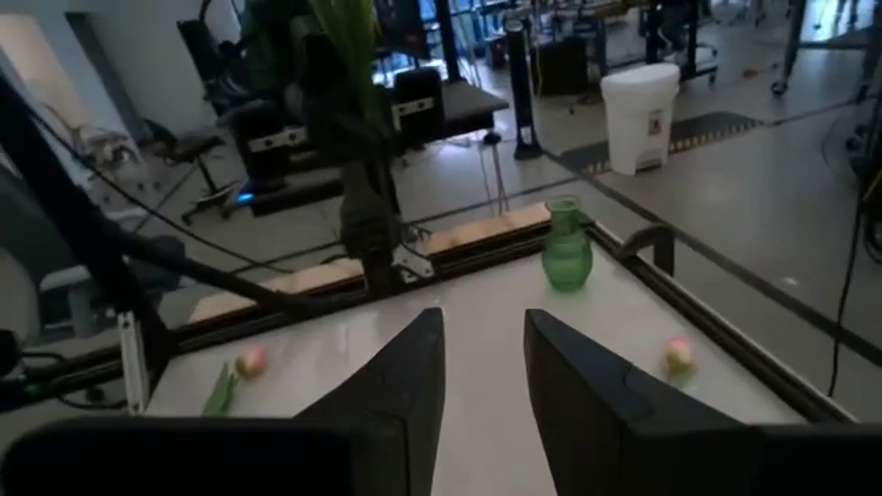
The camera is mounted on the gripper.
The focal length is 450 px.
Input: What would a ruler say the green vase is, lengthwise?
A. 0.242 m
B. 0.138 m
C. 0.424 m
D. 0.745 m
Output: B.
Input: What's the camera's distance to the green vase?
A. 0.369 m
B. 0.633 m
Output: B.
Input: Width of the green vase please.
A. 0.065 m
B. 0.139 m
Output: A.
